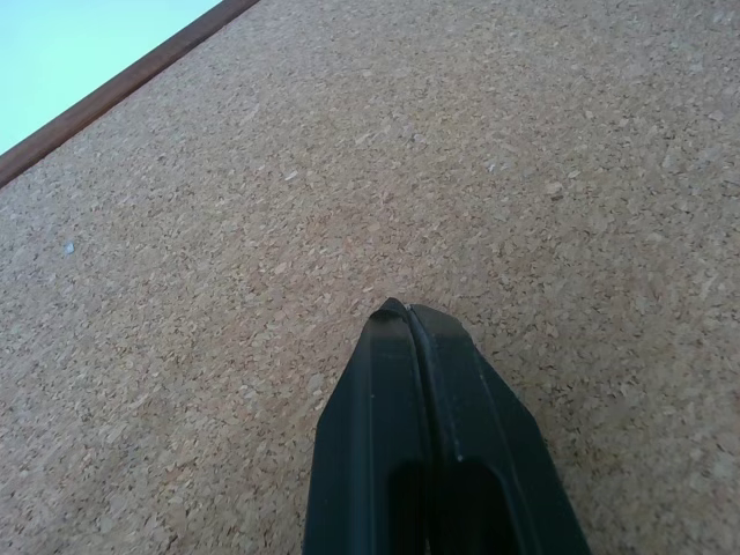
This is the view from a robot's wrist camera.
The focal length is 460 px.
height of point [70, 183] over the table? 0cm.
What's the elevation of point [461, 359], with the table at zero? 2cm.
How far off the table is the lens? 9cm.
